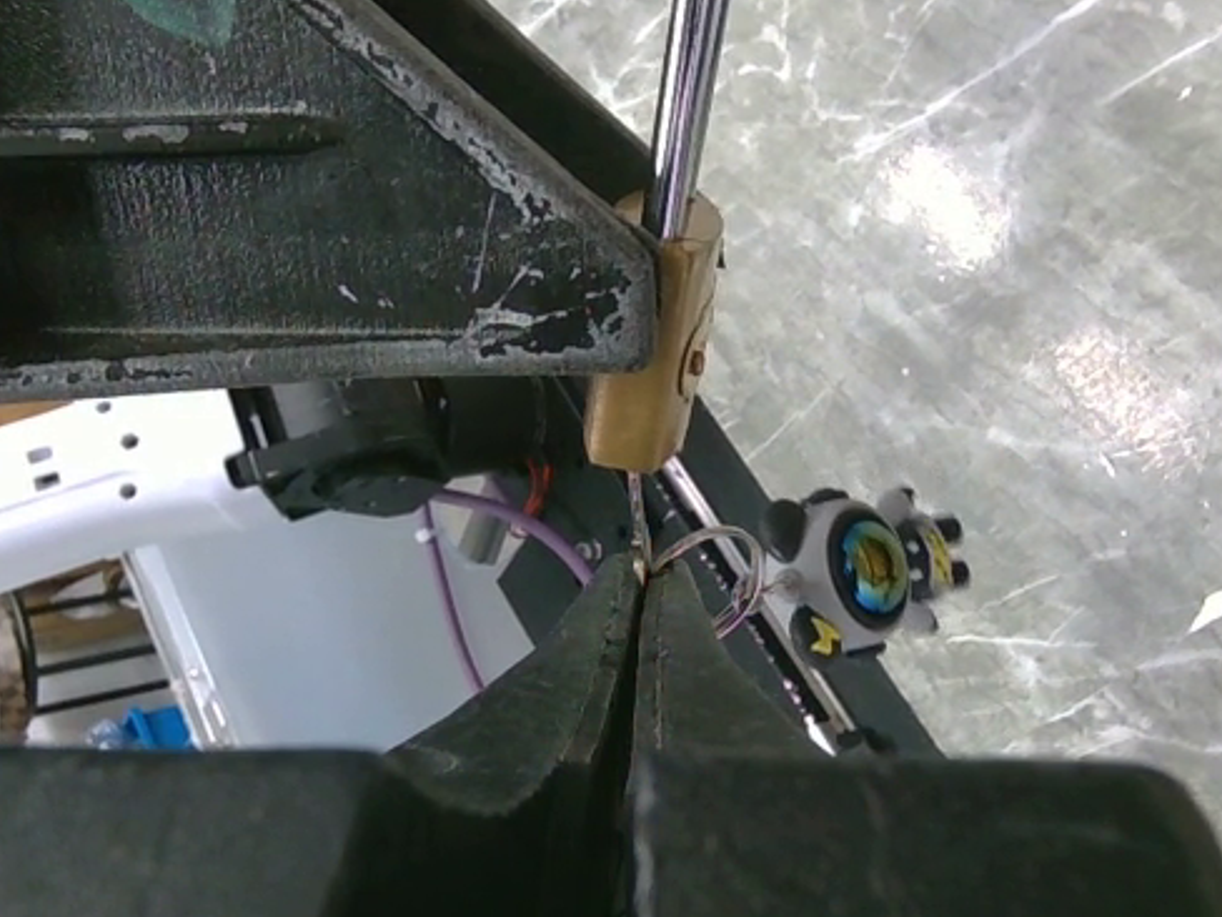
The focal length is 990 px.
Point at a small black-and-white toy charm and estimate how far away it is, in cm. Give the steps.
Location: (860, 569)
Edges: (856, 501), (882, 644)
Apparent size = √((882 − 856)² + (644 − 501)²) = 145 px
Actual size ≈ 2.5 cm
Distance from the camera = focal length × actual size ÷ apparent size = 990 × 2.5 ÷ 145 = 17.1 cm
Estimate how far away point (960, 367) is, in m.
0.343
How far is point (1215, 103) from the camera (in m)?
0.282
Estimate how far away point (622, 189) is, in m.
0.125
